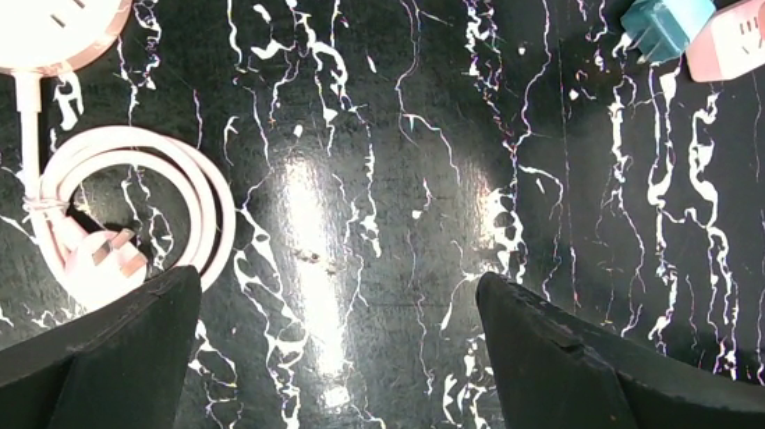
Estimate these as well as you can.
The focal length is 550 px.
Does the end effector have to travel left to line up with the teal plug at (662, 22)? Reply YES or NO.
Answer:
NO
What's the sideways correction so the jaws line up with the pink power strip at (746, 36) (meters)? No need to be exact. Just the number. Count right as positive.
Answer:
0.27
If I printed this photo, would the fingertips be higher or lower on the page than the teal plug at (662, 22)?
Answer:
lower
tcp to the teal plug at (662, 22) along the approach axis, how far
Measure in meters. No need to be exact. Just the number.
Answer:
0.24
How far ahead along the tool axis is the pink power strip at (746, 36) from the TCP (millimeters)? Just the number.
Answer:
247
